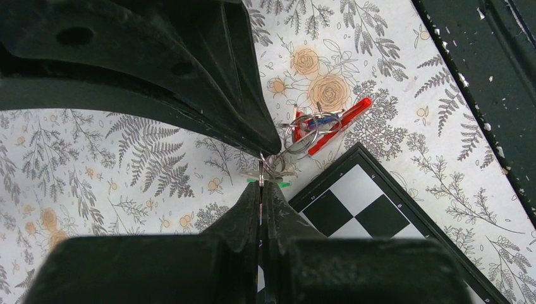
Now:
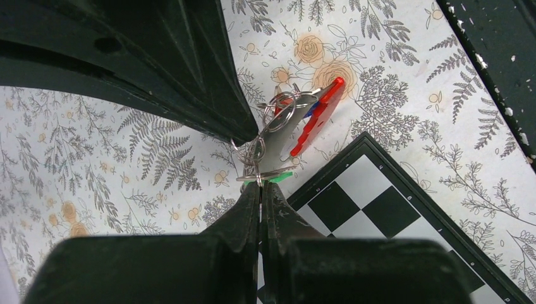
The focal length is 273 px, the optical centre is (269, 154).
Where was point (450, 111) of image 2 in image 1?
[436, 125]
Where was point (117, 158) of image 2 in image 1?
[104, 164]
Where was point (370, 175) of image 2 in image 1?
[362, 184]
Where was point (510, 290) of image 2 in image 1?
[489, 291]
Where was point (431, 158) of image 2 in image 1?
[418, 168]
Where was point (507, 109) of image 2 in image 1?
[486, 124]
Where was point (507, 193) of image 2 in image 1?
[486, 201]
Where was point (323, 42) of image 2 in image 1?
[319, 55]
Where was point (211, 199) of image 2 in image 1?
[204, 206]
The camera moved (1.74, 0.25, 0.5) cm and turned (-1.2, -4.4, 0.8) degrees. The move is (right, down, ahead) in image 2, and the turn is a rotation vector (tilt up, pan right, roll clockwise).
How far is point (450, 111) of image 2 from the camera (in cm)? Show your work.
Same point in image 1: (436, 125)
Lens distortion: small
Without the rotation = (436, 125) rotated by (1.2, 4.4, -0.8) degrees = (466, 115)
Parallax in x = 466 - 450 = 16 px
Pixels from centre = 466 - 269 = 197 px
Depth = (focal length · move right - pixels from centre · move ahead) / parallax = (273 · 1.74 - 197 · 0.5) / 16 = (475.02 - 98.5) / 16 = 376.52 / 16 = 23.5 cm
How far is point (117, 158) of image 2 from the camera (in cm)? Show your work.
Same point in image 1: (104, 164)
Lens distortion: small
Without the rotation = (104, 164) rotated by (1.2, 4.4, -0.8) degrees = (132, 160)
Parallax in x = 132 - 117 = 15 px
Pixels from centre = 132 - 269 = -137 px
Depth = (focal length · move right - pixels from centre · move ahead) / parallax = (273 · 1.74 - (-137) · 0.5) / 15 = (475.02 - (-68.5)) / 15 = 543.52 / 15 = 36.2 cm
